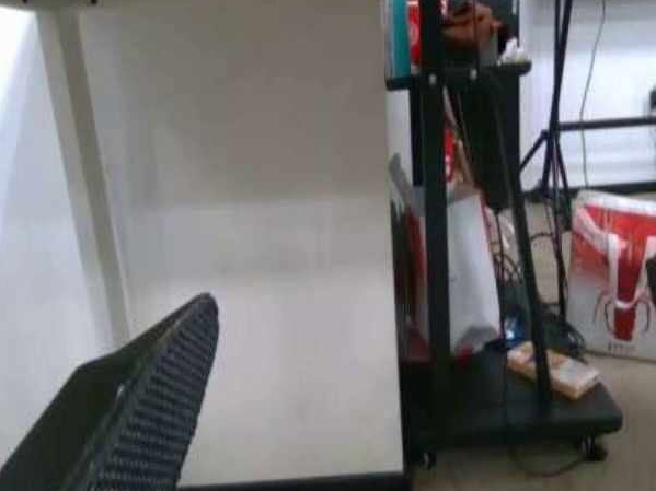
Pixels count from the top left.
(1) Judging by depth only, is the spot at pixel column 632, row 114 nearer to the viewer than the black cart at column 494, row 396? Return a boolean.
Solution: False
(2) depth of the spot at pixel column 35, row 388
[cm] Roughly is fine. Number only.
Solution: 101
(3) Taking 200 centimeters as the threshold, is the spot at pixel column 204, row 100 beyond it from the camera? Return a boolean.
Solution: False
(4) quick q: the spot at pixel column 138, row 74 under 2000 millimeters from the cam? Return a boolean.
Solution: True
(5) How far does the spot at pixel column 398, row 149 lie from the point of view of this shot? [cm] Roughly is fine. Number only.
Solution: 125
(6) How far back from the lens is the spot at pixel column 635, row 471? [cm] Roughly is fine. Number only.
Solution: 95
